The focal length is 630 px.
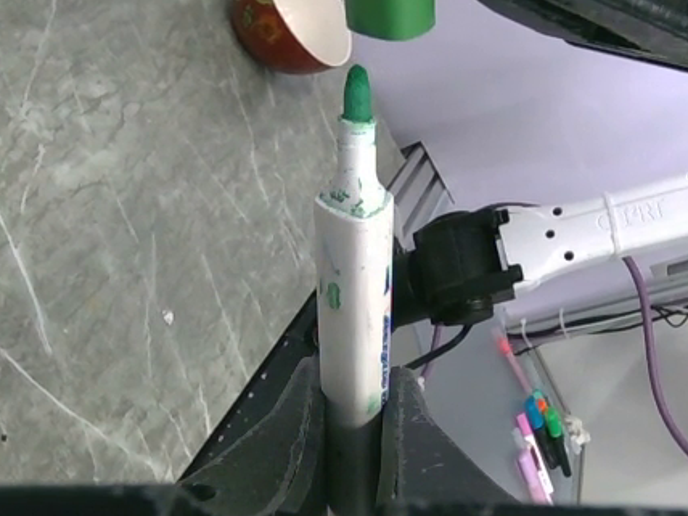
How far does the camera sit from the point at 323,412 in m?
0.113

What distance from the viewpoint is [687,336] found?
873 millimetres

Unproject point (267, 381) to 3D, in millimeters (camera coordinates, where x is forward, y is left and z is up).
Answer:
(451, 54, -89)

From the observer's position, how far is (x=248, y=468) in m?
0.086

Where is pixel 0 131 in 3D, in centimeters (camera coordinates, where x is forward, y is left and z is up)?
(35.3, 18.2, 6.7)

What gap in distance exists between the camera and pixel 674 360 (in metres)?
0.902

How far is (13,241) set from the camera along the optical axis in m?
0.338

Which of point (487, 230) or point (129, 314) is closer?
point (129, 314)

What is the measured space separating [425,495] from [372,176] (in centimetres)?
4.7

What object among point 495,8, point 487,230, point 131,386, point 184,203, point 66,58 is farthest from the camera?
point 487,230

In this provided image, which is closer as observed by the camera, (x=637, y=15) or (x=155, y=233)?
(x=637, y=15)

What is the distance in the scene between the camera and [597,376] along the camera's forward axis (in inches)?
38.52

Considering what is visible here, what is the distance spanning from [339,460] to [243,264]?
1.196ft

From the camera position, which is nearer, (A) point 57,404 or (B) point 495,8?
(B) point 495,8

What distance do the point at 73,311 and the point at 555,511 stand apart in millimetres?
356

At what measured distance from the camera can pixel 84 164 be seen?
0.389m

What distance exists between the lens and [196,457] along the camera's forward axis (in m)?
0.385

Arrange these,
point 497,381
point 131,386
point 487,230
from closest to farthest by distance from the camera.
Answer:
point 131,386 < point 487,230 < point 497,381

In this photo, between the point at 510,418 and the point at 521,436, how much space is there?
2.9 cm

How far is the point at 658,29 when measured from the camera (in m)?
0.103

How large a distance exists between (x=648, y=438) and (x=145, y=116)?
0.948m

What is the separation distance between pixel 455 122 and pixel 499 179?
8.9 cm

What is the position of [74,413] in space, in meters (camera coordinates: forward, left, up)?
(0.332, 0.140, -0.081)
